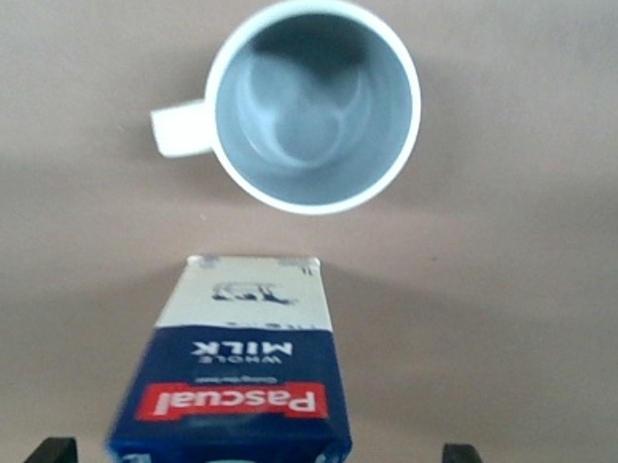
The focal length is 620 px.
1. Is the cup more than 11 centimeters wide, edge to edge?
no
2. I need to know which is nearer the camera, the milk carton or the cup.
the milk carton
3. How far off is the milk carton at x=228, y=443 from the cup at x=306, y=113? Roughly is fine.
20 centimeters
